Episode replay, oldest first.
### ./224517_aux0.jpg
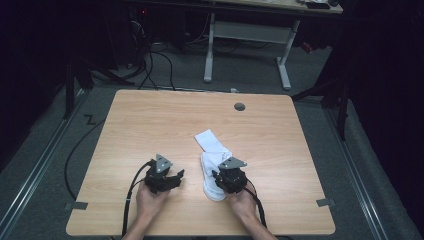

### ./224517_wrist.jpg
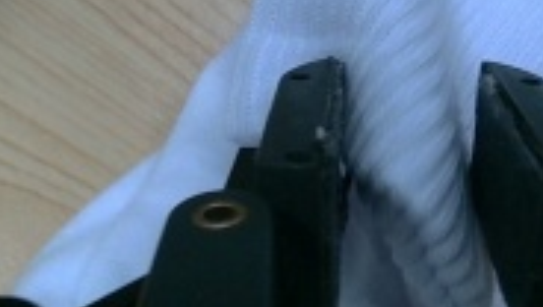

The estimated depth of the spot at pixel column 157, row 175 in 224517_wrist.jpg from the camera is 11.2 centimeters.
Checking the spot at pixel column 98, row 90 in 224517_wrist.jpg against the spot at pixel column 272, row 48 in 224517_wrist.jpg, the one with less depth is the spot at pixel column 272, row 48 in 224517_wrist.jpg.
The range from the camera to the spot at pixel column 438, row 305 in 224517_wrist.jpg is 9.4 centimeters.
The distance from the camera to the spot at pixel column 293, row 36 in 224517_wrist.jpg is 10.1 centimeters.
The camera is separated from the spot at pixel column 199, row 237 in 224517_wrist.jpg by 6.7 centimeters.
